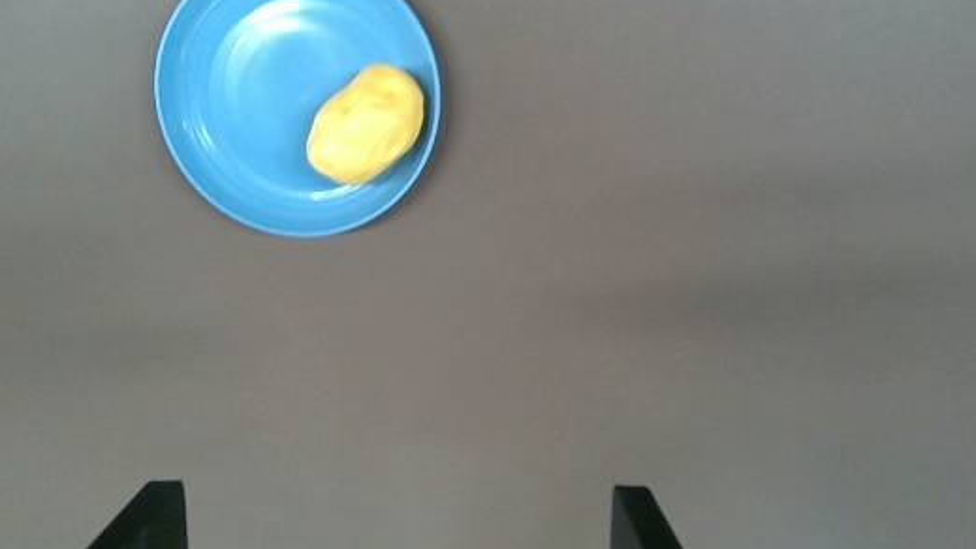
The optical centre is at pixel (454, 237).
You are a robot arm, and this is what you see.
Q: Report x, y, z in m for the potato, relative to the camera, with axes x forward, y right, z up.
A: (0.483, -0.057, 0.076)
